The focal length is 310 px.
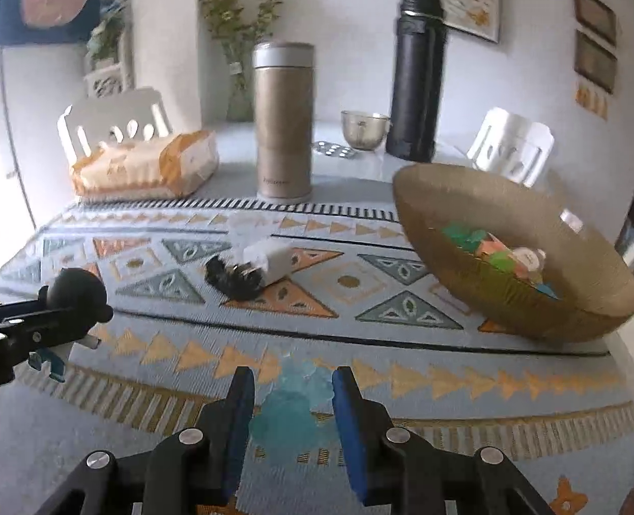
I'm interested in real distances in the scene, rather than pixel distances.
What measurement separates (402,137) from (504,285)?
530 millimetres

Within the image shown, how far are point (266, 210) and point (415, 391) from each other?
262 millimetres

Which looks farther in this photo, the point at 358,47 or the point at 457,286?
the point at 358,47

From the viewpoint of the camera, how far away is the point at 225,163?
52.2cm

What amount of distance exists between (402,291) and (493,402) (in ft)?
0.386

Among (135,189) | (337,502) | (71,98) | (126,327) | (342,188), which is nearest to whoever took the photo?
(337,502)

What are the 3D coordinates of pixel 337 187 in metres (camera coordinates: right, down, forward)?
(0.029, -0.099, 0.438)

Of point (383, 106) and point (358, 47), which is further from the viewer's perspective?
point (383, 106)

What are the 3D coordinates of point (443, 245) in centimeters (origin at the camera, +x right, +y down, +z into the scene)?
(8.0, -0.9, 18.7)

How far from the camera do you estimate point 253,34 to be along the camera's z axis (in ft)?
2.723

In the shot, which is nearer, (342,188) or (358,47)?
(342,188)

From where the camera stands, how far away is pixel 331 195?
41.5 cm

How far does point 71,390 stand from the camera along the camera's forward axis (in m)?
0.143

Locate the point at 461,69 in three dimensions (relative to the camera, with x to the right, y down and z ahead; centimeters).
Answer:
(50.8, -66.3, 86.7)

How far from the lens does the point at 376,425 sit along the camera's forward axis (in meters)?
0.079

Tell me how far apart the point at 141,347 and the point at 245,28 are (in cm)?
105.4

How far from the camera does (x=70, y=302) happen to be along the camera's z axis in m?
0.132

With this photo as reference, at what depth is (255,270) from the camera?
0.757 feet

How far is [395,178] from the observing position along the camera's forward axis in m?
0.277

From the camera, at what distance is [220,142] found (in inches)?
26.34

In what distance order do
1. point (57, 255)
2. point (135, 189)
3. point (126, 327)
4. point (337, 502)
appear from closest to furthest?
point (337, 502) < point (126, 327) < point (57, 255) < point (135, 189)

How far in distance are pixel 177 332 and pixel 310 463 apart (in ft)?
0.418

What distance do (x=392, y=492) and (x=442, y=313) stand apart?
0.643ft
